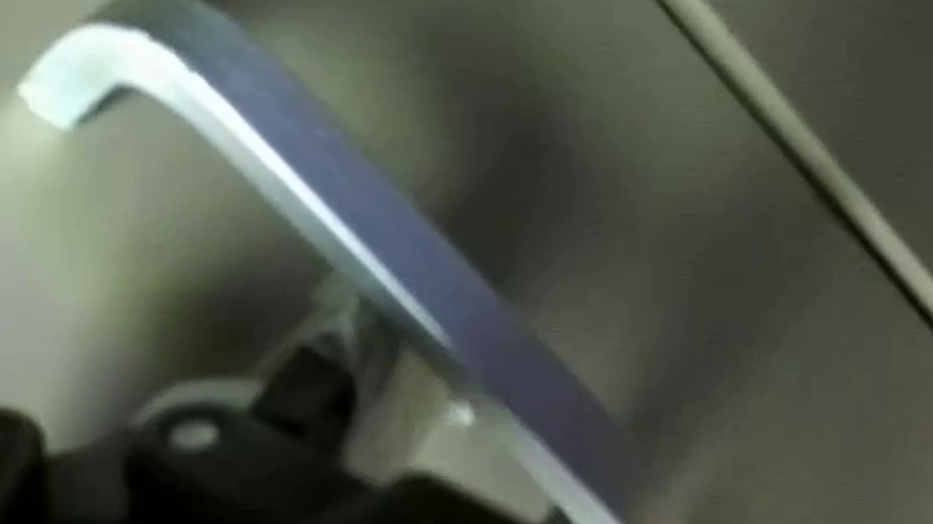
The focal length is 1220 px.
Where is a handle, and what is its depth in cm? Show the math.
Pixel: (377, 241)
Edge pixels: (80, 24), (629, 459)
Size in the image = √((629 − 80)² + (459 − 24)²) = 700 px
True size ≈ 8.0 cm
Depth = focal length × true size ÷ size in the image = 1220 × 8.0 ÷ 700 = 13.9 cm
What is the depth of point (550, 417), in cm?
13.8
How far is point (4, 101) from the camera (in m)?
0.147
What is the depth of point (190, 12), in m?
0.132
